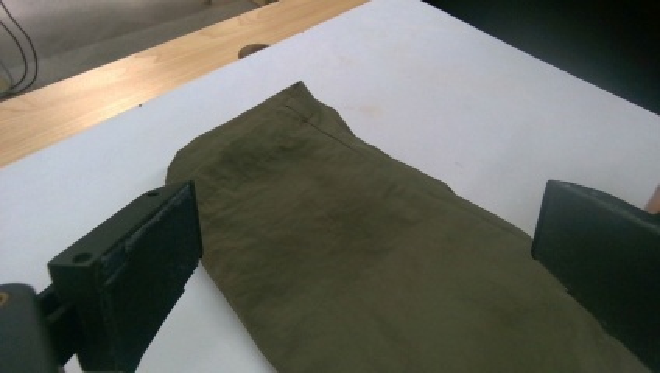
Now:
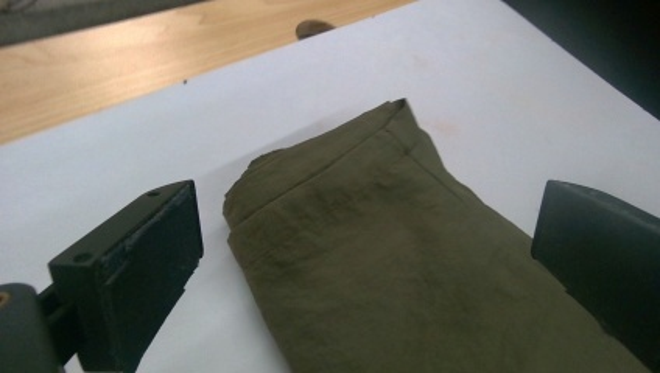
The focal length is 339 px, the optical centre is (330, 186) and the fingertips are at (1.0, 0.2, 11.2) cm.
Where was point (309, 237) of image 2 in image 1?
[226, 192]
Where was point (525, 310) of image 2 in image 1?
[421, 230]
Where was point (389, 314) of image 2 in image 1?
[302, 246]
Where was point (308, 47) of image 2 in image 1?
[245, 64]
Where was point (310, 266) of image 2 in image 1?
[229, 214]
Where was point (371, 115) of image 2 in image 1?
[274, 98]
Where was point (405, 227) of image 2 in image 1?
[308, 177]
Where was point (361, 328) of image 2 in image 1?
[278, 259]
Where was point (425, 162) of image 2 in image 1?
[323, 126]
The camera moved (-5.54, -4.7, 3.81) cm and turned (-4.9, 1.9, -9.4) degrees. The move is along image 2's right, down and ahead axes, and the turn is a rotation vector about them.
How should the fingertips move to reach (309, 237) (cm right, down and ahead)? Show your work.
Same point in image 1: (226, 192)
Lens distortion: small
Without the rotation = (226, 192) rotated by (4.9, -1.9, 9.4) degrees = (216, 145)
Shift in x = 216 - 309 = -93 px
Pixels from centre = 216 - 330 = -114 px
Depth = (focal length * move right - pixels from centre * move ahead) / shift = (339 * (-5.54) - (-114) * 3.81) / (-93) = (-1878.06 - (-434.34)) / (-93) = -1443.72 / (-93) = 15.5 cm
Right of the camera = (x - centre x) * depth / focal length = (309 - 330) * 15.5 / 339 = -1.0 cm
Down from the camera = (y - centre y) * depth / focal length = (237 - 186) * 15.5 / 339 = 2.3 cm
From the fingertips = (right, down, depth) - fingertips = (-1.0, 2.3, 15.5) - (1.0, 0.2, 11.2) = (-2.0, 2.1, 4.3) cm
Would closing now pinch that exact spot? no
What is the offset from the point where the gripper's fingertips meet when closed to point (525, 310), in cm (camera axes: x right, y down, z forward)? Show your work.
Same point in image 1: (421, 230)
Lens distortion: small
Without the rotation = (421, 230) rotated by (4.9, -1.9, 9.4) degrees = (402, 214)
Shift in x = 402 - 525 = -123 px
Pixels from centre = 402 - 330 = 72 px
Depth = (focal length * move right - pixels from centre * move ahead) / shift = (339 * (-5.54) - 72 * 3.81) / (-123) = (-1878.06 - 274.32) / (-123) = -2152.38 / (-123) = 17.5 cm
Right of the camera = (x - centre x) * depth / focal length = (525 - 330) * 17.5 / 339 = 10.1 cm
Down from the camera = (y - centre y) * depth / focal length = (310 - 186) * 17.5 / 339 = 6.4 cm
From the fingertips = (right, down, depth) - fingertips = (10.1, 6.4, 17.5) - (1.0, 0.2, 11.2) = (9.1, 6.2, 6.3) cm
Would closing now pinch that exact spot? no
